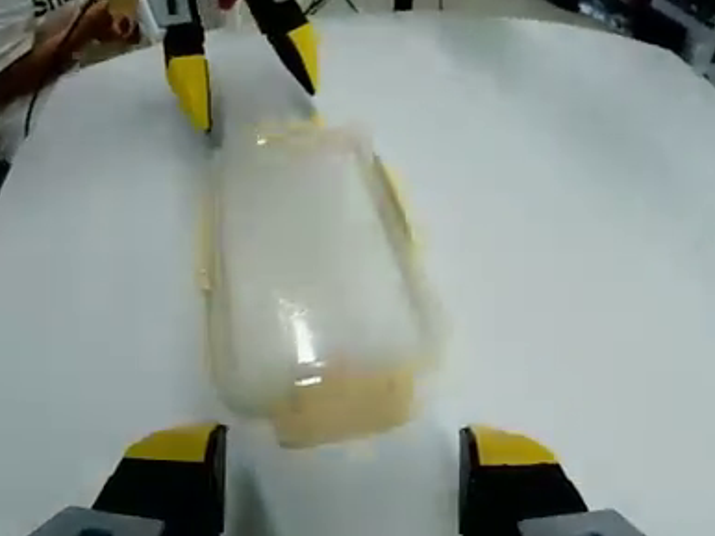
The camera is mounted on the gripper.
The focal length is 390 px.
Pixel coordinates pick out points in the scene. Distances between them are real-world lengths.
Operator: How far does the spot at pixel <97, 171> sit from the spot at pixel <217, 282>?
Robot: 15.9cm
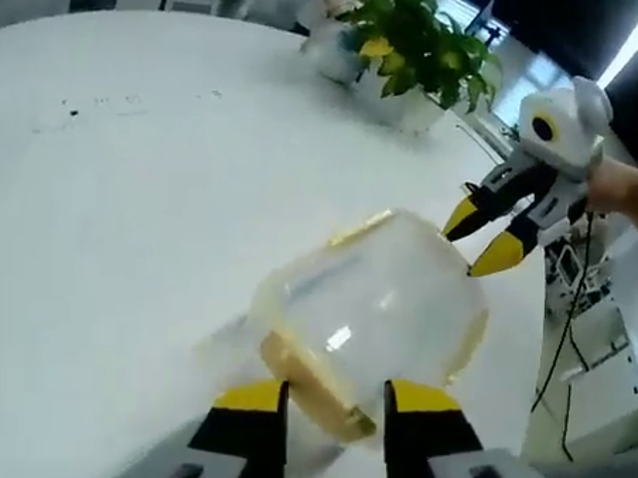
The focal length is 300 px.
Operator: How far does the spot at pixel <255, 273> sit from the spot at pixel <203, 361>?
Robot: 8.1cm
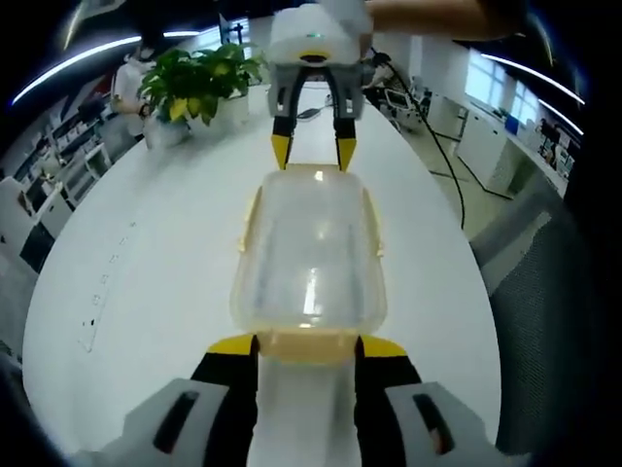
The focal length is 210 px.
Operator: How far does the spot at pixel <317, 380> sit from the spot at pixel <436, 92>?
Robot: 409.9cm
